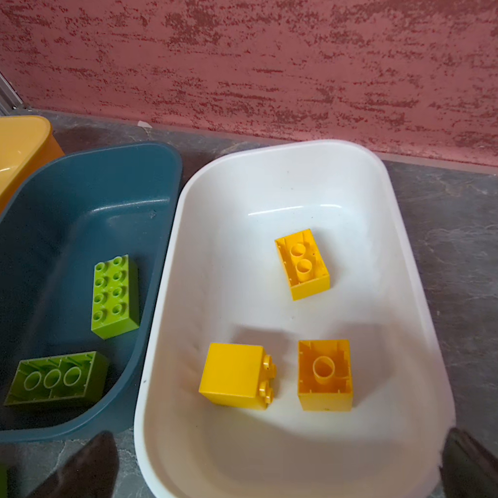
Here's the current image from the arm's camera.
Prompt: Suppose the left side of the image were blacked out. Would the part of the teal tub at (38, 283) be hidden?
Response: yes

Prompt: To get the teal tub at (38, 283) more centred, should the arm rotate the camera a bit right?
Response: no

